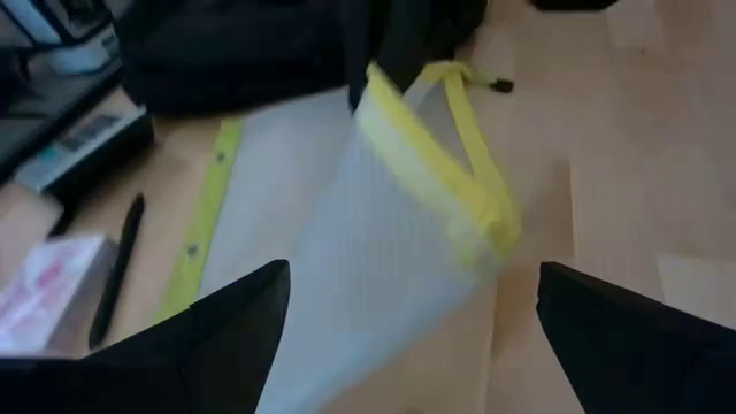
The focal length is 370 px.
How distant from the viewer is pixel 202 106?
0.401 metres

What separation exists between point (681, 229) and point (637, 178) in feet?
0.146

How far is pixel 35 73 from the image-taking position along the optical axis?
316.5 cm

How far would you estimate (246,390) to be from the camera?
0.078 metres

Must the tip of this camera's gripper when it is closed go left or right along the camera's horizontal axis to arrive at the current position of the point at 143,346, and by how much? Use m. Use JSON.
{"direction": "left", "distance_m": 0.047}

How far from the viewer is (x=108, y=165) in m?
0.371

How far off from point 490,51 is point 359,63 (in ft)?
0.973

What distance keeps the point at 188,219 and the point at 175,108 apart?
160 mm

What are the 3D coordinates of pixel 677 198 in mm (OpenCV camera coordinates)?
(195, -8, 234)

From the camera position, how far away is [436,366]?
0.195m

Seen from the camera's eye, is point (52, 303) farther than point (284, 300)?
Yes

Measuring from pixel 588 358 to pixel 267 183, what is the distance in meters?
0.283

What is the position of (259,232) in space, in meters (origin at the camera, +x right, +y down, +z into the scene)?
(-0.086, 0.017, 0.286)

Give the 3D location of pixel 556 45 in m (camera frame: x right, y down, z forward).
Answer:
(0.185, -0.165, 0.369)

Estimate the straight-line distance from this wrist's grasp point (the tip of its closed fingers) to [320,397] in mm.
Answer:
118

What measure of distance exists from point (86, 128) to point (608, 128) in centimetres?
52.4

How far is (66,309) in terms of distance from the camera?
251mm

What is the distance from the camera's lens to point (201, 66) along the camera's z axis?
37.9 cm

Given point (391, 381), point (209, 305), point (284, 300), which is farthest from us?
point (391, 381)

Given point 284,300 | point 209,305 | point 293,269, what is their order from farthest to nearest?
point 293,269 → point 284,300 → point 209,305

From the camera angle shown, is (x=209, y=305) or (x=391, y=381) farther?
(x=391, y=381)

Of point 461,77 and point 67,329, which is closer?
point 67,329

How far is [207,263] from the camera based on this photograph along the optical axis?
276 millimetres

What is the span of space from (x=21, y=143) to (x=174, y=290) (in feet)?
1.121

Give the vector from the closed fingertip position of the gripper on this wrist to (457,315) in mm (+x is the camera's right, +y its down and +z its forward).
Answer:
(39, 40, 101)

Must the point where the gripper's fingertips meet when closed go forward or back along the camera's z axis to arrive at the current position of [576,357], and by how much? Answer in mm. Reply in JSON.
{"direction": "back", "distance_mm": 25}

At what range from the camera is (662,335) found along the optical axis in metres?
0.062
